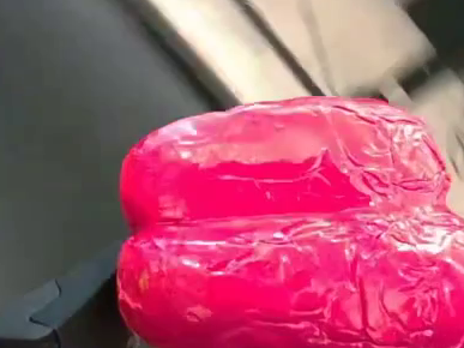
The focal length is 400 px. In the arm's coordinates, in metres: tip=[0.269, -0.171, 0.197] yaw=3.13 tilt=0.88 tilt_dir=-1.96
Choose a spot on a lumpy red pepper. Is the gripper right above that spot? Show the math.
Lumpy red pepper: at (302, 259)
Where the gripper would land: (294, 254)
Gap right in the picture ~ -0.020 m (measured in the arm's xy plane; from this camera angle, the point appears right of the landing spot)
Gap up in the picture ~ -0.012 m
Picture right, in the arm's axes = (cos(yaw), sin(yaw)) = (cos(3.13), sin(3.13)) = (-1.000, 0.012)
Picture up, in the arm's axes = (-sin(yaw), cos(yaw)) = (-0.012, -1.000)
Move = gap right * picture right + gap up * picture up = -0.020 * (-1.000, 0.012) + (-0.012) * (-0.012, -1.000) = (0.020, 0.012) m
New position = tip + move = (0.269, -0.171) + (0.020, 0.012) = (0.289, -0.159) m
Distance to move = sqrt(0.020**2 + 0.012**2) = 0.023 m
Lined up (within 0.02 m)? 0.023 >= 0.02, so no
